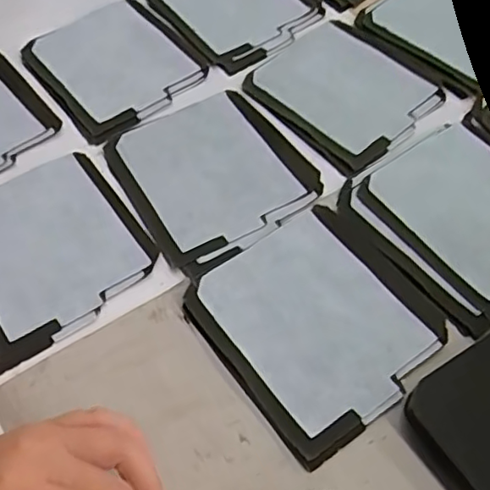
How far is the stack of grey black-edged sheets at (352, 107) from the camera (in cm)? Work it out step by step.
Edges: (285, 48), (395, 138)
True size ~ 12.0 cm
Size in pixels = sqrt((395 - 285)**2 + (138 - 48)**2) = 142 px
Focal length ~ 590 px
Depth = focal length * true size / size in pixels = 590 * 12.0 / 142 = 49.9 cm
